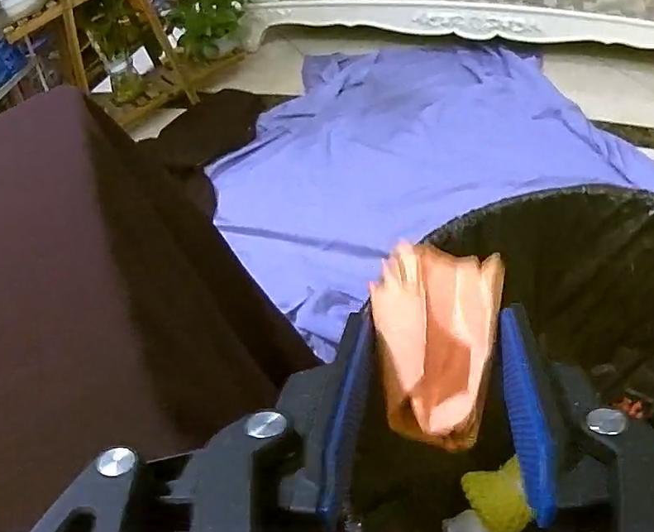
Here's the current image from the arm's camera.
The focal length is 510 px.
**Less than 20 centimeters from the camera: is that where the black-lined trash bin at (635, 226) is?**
no

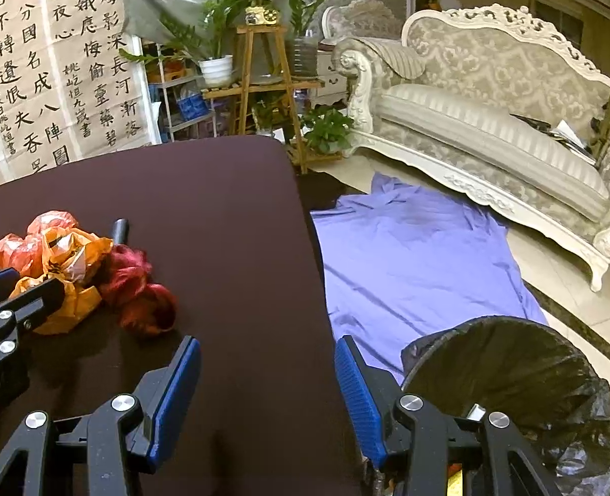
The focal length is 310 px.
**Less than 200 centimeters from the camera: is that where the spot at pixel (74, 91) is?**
yes

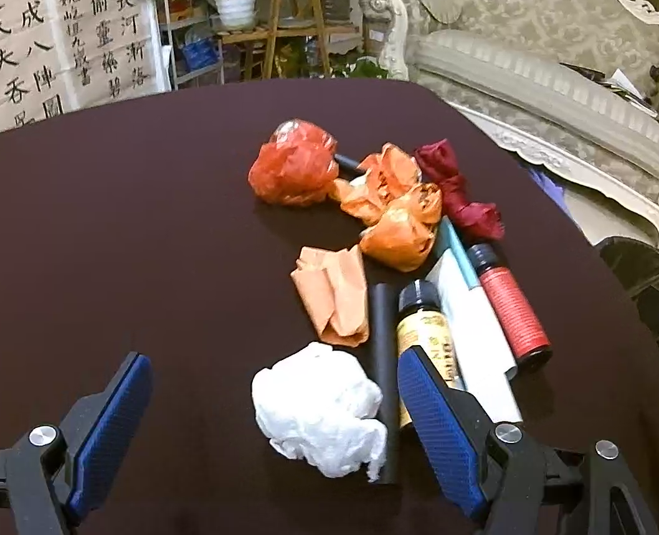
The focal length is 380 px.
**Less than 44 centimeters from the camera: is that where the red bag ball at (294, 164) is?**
yes

